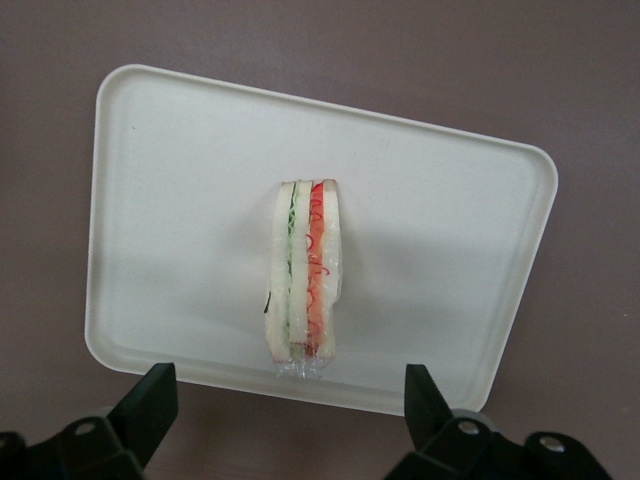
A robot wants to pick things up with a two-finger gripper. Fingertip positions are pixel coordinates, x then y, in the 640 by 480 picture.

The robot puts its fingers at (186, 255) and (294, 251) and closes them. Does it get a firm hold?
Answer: No

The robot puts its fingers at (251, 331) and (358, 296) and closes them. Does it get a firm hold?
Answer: Yes

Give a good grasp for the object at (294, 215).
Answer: [[254, 308], [351, 299]]

